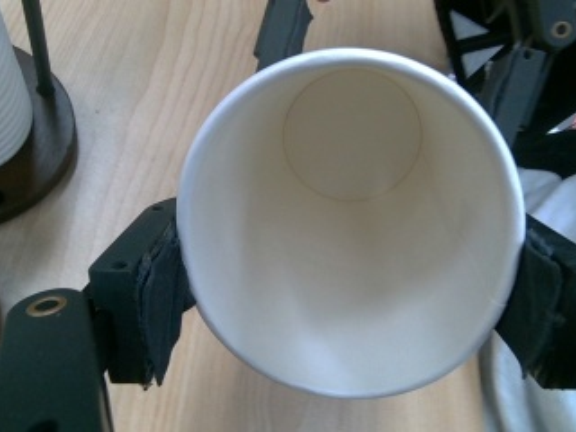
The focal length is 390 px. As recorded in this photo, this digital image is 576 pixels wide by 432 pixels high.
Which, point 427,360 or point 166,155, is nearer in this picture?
point 427,360

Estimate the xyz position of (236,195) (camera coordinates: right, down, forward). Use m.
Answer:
(-0.013, -0.005, 0.097)

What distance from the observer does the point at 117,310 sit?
6.7cm

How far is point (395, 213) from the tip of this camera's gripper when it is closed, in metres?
0.024

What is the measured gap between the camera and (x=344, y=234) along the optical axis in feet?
0.394

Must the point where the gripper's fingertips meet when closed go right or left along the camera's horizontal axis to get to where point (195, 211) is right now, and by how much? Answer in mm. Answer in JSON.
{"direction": "left", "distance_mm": 29}

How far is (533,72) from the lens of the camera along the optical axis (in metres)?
0.118

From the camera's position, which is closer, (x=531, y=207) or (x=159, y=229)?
(x=159, y=229)

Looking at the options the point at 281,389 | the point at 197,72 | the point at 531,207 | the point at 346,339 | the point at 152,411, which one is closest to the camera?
the point at 346,339

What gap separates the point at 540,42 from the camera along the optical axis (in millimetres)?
119

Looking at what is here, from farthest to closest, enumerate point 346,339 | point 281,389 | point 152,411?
point 281,389
point 152,411
point 346,339

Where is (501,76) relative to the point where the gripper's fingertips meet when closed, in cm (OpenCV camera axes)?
(5.8, -5.2, 0.9)

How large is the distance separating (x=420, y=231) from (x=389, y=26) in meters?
0.304

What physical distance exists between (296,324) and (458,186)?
51 millimetres

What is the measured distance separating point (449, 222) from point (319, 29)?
0.263m

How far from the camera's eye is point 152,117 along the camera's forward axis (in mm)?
231

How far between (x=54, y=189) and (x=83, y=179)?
1.4 cm

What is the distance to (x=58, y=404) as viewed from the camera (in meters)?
0.046

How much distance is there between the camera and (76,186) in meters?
0.200

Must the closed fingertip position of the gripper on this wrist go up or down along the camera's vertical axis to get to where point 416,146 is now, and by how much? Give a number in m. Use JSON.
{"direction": "up", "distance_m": 0.028}

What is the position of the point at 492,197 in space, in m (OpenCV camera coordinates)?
(0.042, -0.004, 0.081)

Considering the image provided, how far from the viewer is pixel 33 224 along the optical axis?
18.7 centimetres

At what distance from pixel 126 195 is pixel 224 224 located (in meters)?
0.136

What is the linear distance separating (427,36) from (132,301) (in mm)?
380

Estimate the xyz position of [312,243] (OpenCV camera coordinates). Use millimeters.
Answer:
(7, 8, 115)

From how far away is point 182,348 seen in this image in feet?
0.621

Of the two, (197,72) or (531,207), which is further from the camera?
(531,207)
